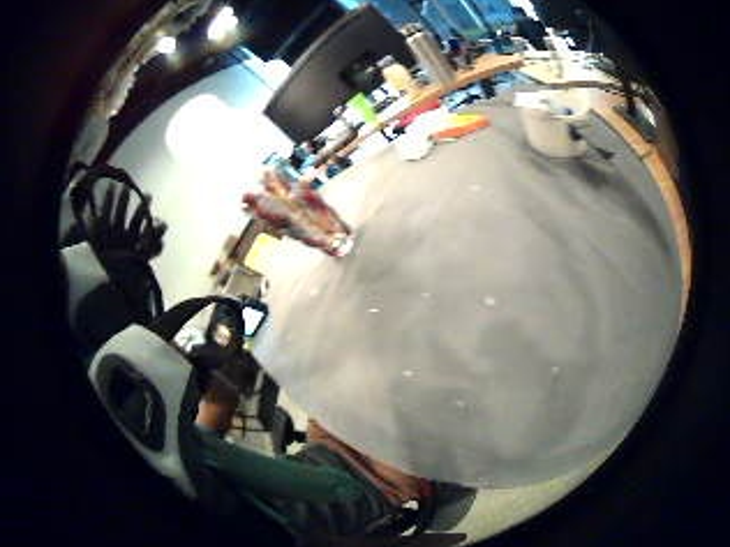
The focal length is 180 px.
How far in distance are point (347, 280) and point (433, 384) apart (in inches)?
8.94

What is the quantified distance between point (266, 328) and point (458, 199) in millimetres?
537

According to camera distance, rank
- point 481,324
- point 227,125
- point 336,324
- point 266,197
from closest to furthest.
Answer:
point 481,324 → point 266,197 → point 336,324 → point 227,125

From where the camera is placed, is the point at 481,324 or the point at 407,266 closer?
the point at 481,324

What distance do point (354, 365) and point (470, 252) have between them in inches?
9.13

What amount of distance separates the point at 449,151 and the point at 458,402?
475 millimetres

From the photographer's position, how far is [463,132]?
320 millimetres

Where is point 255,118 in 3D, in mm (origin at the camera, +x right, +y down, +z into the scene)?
(-1712, -2284, 1781)

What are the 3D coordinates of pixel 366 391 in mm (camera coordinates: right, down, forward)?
(1, 164, 225)

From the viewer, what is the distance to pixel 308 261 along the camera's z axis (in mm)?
456

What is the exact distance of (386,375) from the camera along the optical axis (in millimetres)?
221

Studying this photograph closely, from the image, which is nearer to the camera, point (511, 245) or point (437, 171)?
point (511, 245)

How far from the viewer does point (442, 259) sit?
24.4cm

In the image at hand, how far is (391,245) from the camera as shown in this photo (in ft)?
1.034

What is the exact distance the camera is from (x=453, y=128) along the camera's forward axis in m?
0.333

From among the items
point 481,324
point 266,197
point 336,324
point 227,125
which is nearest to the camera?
point 481,324

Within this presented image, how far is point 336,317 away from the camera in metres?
0.318

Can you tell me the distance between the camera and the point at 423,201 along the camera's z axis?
31.3 centimetres

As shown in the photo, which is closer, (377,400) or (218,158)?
(377,400)

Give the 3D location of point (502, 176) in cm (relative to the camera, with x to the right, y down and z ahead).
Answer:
(23.7, -15.9, 22.5)

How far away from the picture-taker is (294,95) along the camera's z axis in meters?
0.658

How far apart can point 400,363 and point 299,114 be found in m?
1.274

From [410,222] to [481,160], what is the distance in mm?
201
